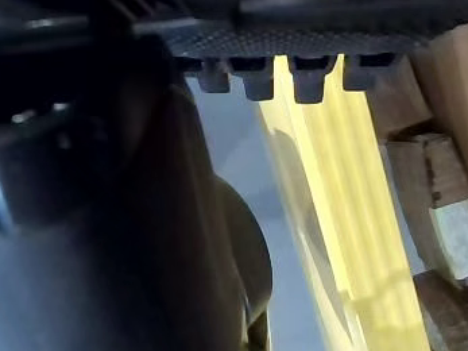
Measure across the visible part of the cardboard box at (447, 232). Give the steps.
True span ≈ 20.6 cm
Endpoints: (415, 135), (465, 286)
Span in the image = √((465 - 415)² + (286 - 135)²) = 159 px
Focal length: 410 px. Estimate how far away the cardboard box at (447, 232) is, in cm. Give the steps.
Distance from the camera = focal length × true span / span in the image = 410 × 20.6 / 159 = 53.1 cm
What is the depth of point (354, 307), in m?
0.275
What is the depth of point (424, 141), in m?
0.484
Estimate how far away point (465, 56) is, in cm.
46.1
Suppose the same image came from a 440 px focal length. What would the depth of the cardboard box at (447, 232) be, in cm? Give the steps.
Distance from the camera = focal length × true span / span in the image = 440 × 20.6 / 159 = 57.0 cm
